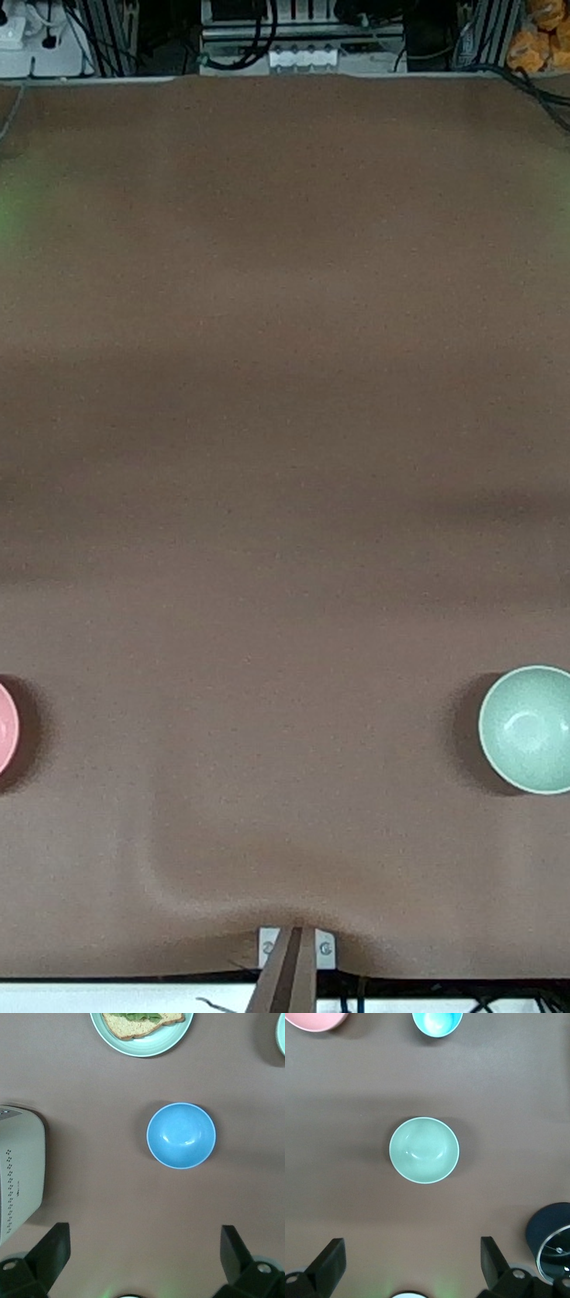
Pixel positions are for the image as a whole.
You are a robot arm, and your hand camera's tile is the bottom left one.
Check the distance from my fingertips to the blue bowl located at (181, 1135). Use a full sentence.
The blue bowl located at (181, 1135) is located 399 millimeters from the end effector's fingertips.
